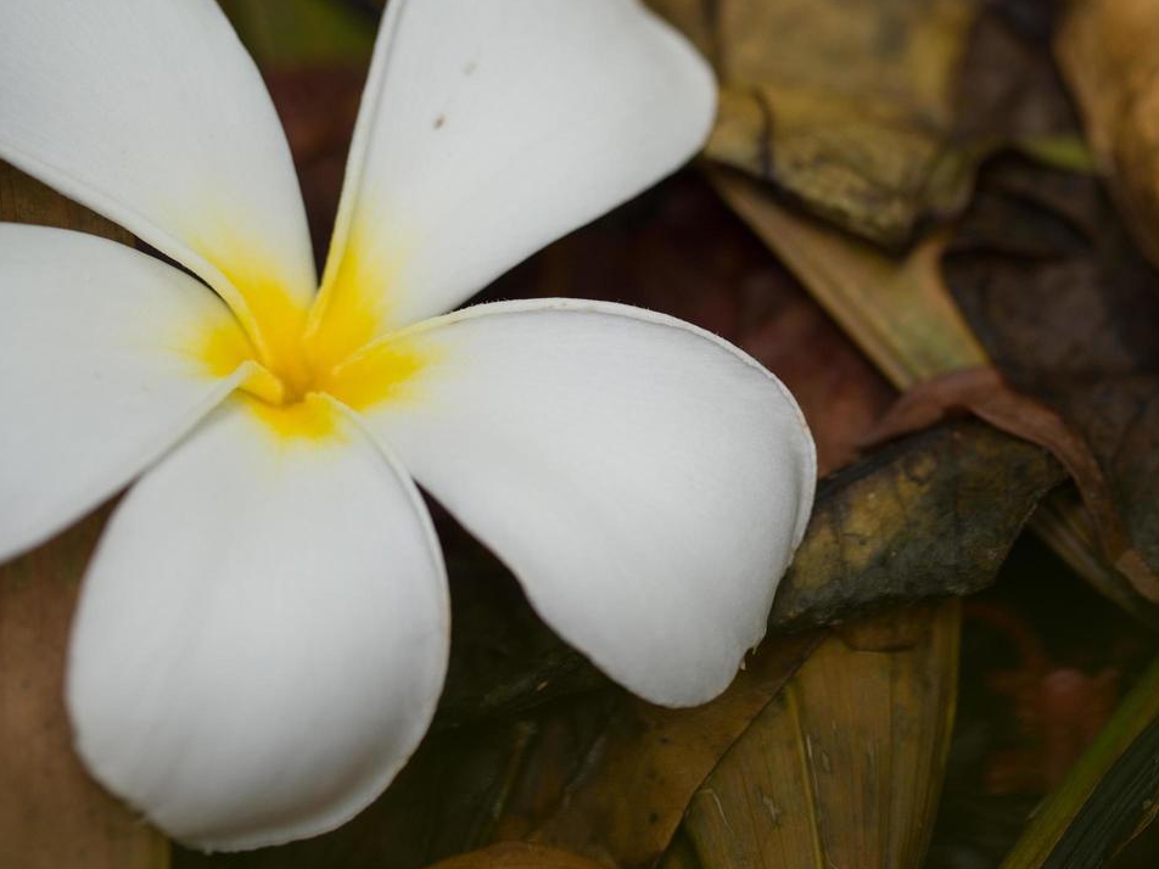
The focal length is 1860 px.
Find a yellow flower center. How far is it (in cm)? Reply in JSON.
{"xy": [313, 349], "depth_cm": 13.1}
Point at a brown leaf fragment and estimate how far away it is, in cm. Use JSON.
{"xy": [1144, 418], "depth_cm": 15.0}
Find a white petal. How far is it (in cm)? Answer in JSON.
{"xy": [83, 69], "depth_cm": 13.0}
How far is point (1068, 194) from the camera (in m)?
0.169
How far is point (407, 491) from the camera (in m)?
0.122
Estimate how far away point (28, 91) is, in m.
0.128
